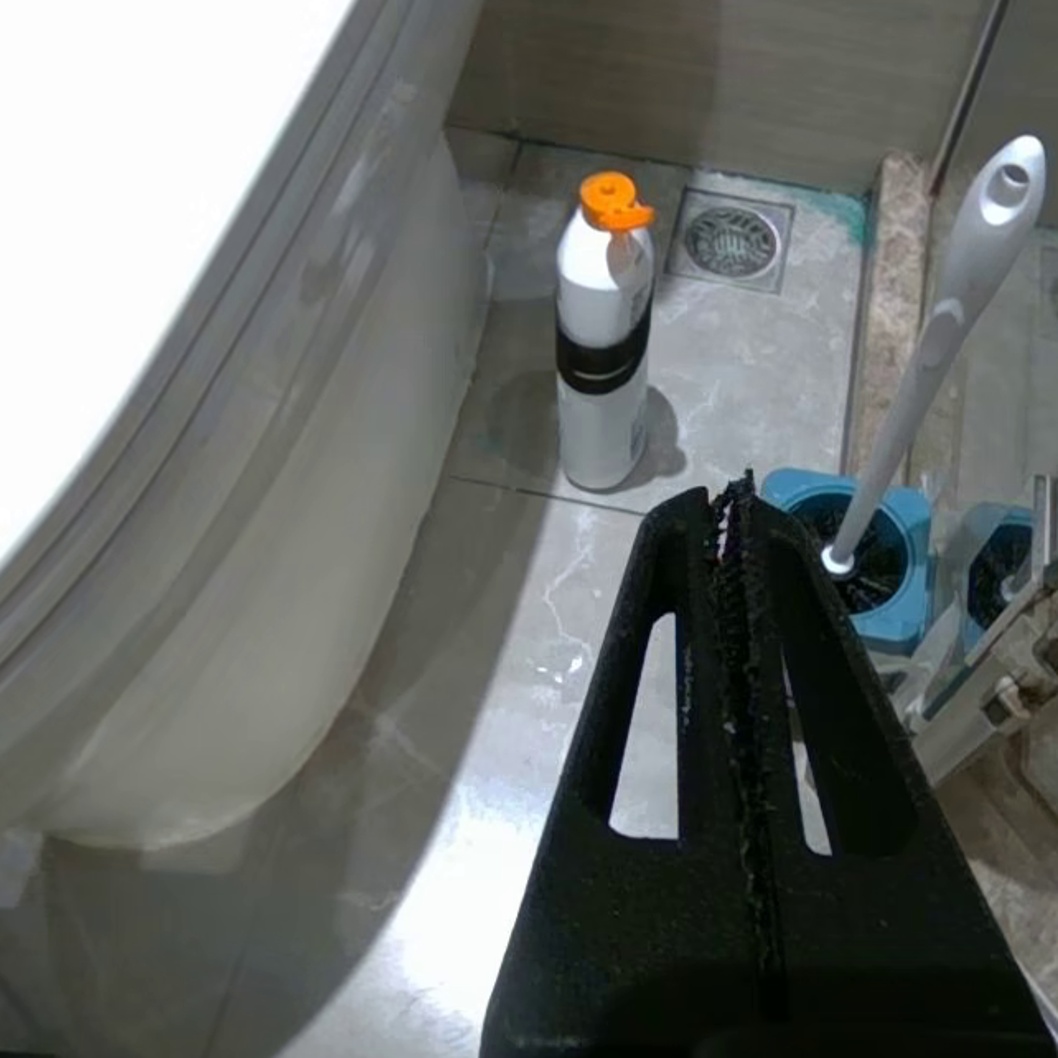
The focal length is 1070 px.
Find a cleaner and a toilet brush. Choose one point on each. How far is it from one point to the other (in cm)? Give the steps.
Cleaner: at (603, 348), depth ≈ 63.5 cm
Toilet brush: at (948, 338), depth ≈ 42.1 cm
Difference in the image plane ≈ 14.2 cm
Depth difference = 63.5 - 42.1 = 21.4 cm
Straight-line distance = sqrt(difference in the image plane^2 + depth difference^2) = sqrt(14.2^2 + 21.4^2) = 25.7 cm
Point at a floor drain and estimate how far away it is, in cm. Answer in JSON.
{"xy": [730, 241], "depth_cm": 88.4}
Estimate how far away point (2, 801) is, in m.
0.395
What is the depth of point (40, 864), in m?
0.668
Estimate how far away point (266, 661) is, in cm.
62.6
